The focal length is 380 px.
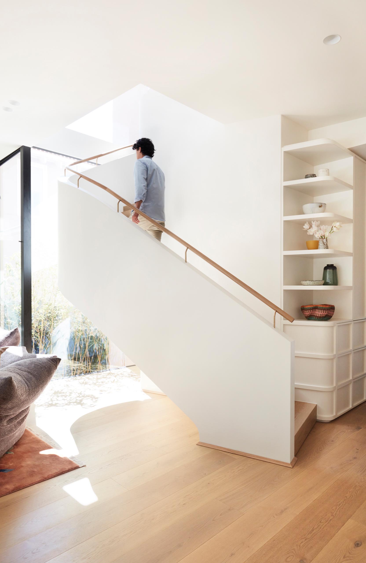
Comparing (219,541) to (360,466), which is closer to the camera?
(219,541)

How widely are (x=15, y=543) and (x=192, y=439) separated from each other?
156cm

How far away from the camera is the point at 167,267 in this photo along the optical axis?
315 centimetres

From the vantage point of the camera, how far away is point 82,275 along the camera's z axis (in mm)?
3820

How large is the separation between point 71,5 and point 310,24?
1.53 m

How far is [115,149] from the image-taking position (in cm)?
600

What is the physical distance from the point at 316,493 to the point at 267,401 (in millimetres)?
629

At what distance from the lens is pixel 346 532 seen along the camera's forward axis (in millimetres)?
1965

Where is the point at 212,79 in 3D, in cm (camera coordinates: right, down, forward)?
(25, -171, 324)

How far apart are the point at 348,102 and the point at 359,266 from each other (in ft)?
5.50

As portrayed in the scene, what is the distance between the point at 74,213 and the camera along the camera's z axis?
398 centimetres

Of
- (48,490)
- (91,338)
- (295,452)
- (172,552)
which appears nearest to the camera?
(172,552)

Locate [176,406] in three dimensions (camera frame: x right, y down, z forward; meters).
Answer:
(-0.06, 1.26, 3.86)

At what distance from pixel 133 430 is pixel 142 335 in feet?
2.72

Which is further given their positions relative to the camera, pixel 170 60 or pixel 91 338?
pixel 91 338

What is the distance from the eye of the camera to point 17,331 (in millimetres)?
3807

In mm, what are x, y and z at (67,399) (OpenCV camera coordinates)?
(-1265, 1297, 4207)

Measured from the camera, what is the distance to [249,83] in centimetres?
329

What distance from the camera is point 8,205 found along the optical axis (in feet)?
17.6

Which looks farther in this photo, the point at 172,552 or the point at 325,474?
the point at 325,474

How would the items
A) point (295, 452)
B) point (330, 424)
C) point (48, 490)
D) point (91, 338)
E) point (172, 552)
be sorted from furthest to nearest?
point (91, 338) → point (330, 424) → point (295, 452) → point (48, 490) → point (172, 552)

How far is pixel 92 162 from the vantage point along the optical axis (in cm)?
612

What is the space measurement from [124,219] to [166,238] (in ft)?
4.54
